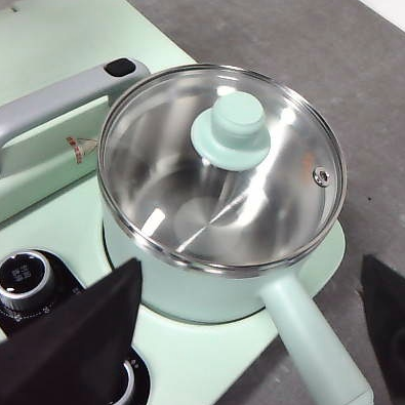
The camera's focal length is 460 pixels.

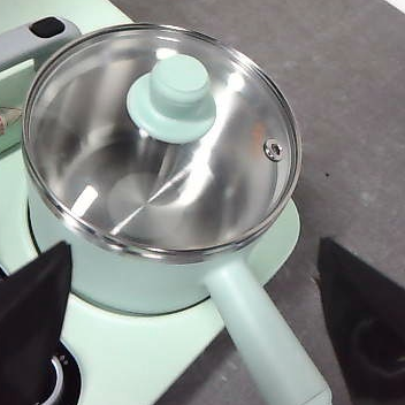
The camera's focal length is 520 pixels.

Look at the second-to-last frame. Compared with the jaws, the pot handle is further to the right in the image.
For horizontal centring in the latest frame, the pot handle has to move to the left.
